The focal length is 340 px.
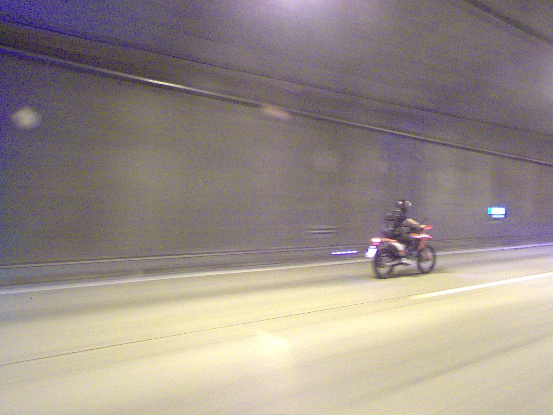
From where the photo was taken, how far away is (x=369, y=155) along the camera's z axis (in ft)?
41.2

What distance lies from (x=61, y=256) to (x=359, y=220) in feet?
21.8

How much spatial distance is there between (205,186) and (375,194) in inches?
261

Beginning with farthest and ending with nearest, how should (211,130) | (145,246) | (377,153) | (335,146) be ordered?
(377,153)
(335,146)
(211,130)
(145,246)

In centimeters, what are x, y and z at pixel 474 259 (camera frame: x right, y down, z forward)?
(603, 153, 1027)

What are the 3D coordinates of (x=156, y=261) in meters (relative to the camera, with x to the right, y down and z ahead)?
(-3.00, 1.30, 8.50)

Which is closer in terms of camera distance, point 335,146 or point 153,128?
point 153,128

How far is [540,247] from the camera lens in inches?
547

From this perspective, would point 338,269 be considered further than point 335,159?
No

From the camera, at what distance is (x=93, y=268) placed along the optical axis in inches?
296

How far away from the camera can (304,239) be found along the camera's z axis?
36.5 feet

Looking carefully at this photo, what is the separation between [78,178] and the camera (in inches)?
311

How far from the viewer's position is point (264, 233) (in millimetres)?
10360

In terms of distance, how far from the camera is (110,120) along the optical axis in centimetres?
825

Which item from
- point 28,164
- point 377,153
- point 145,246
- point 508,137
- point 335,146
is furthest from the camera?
point 508,137

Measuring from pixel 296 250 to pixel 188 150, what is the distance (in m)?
4.35

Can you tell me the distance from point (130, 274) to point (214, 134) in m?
4.20

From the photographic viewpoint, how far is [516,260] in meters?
10.2

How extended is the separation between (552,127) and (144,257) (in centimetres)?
2115

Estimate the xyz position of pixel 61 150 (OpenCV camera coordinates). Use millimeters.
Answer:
(-4833, -1216, 7706)

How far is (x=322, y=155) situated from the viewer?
452 inches

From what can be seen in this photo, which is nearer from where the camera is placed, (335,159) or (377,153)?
(335,159)

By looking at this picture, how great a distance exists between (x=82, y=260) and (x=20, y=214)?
1554mm
